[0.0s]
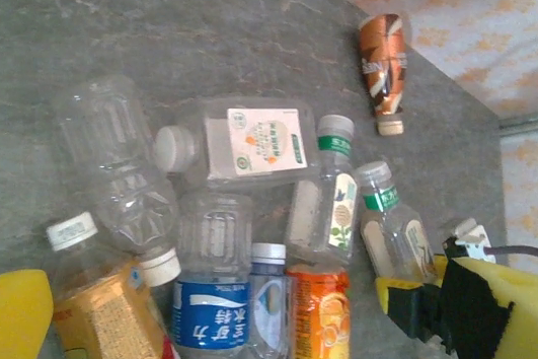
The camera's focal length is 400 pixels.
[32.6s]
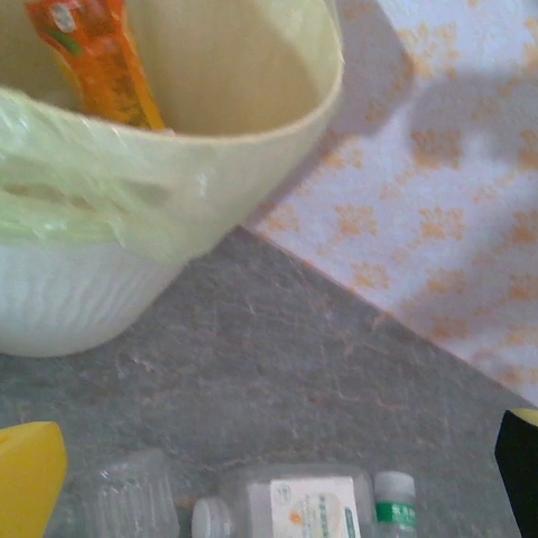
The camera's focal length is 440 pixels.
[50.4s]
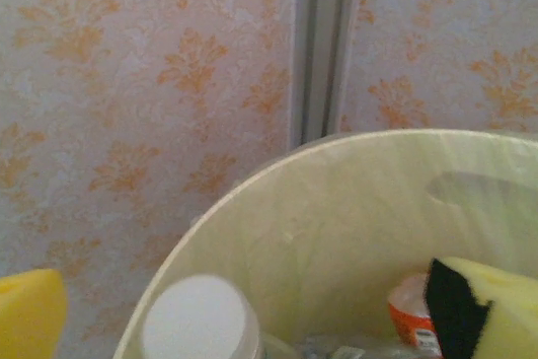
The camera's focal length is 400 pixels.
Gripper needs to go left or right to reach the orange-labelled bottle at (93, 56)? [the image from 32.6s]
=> Left.
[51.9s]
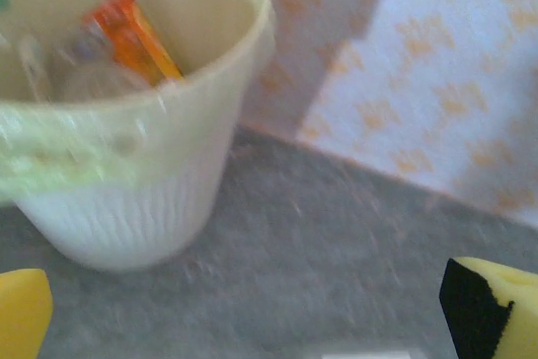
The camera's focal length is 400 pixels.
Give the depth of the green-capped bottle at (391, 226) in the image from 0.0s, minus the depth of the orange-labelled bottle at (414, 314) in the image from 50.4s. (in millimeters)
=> 251 mm.
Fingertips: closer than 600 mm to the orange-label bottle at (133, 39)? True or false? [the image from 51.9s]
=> True.
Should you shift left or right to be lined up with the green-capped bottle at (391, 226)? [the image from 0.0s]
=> Right.
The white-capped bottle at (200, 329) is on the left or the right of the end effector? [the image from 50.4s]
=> Left.
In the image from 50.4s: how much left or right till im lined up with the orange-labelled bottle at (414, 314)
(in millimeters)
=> Right: 96 mm.
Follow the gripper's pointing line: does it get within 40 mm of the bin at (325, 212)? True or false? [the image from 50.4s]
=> False.
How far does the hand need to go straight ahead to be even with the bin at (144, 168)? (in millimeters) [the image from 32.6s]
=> 89 mm.
